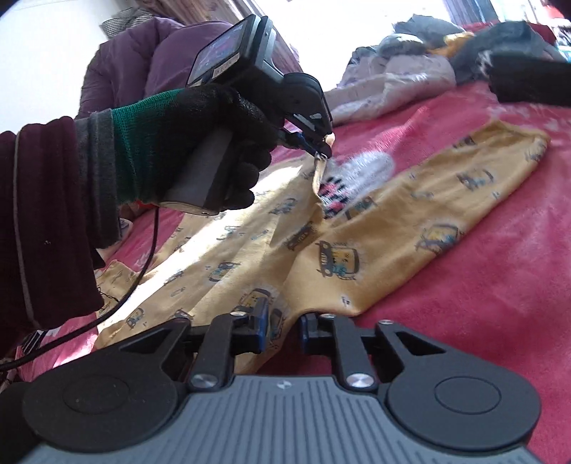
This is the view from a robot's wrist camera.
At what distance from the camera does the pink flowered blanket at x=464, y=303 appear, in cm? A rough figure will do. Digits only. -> 11
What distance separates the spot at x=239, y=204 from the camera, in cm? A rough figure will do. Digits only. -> 19
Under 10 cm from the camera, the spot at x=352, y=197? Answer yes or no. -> no
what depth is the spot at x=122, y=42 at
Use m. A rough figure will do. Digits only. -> 0.55
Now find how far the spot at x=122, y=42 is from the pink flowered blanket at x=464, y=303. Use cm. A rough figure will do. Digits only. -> 99
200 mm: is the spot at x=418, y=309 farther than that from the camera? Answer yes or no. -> no
